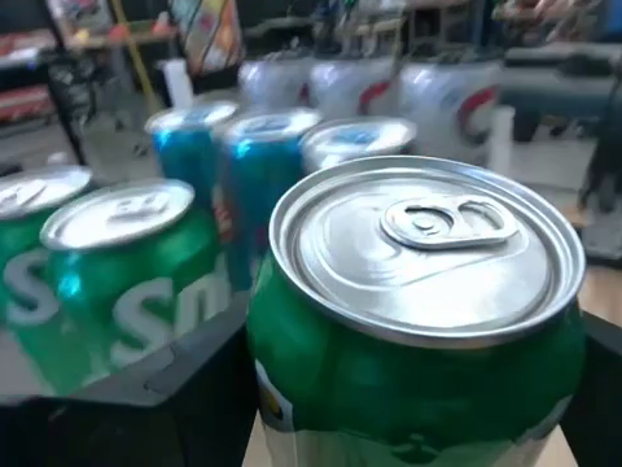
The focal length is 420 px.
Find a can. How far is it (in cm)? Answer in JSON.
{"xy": [346, 140], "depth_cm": 19.1}
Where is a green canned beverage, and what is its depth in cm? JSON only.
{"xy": [130, 239], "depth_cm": 15.7}
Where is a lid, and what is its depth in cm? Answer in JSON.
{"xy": [432, 253], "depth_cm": 5.9}
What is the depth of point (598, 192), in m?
0.675
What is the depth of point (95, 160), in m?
3.340
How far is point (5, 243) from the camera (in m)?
0.177
